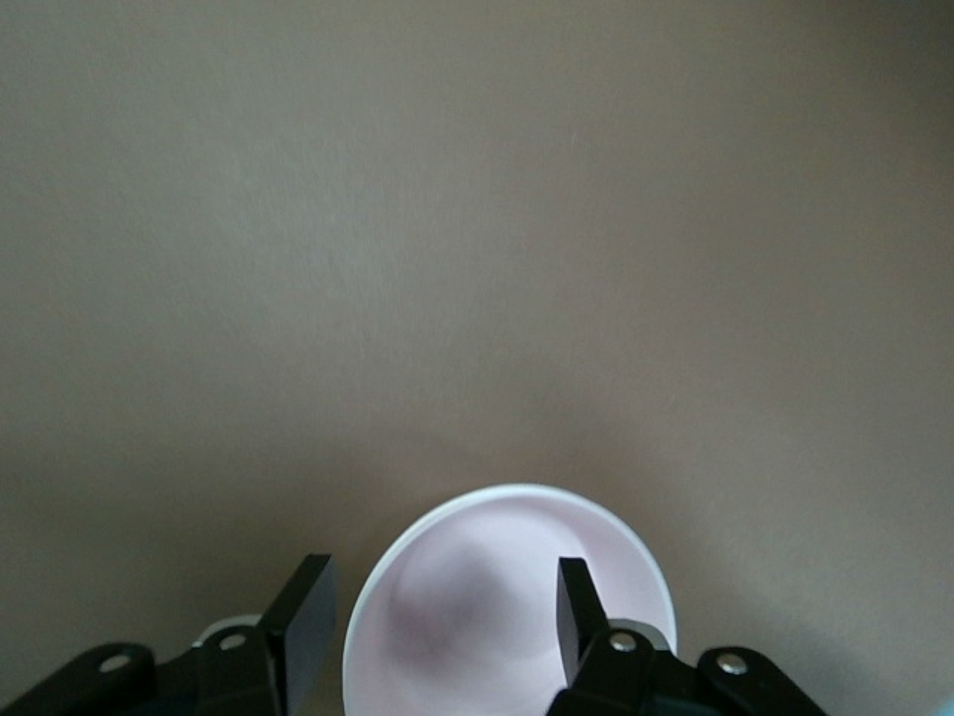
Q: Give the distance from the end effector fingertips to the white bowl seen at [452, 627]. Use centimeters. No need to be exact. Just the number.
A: 8
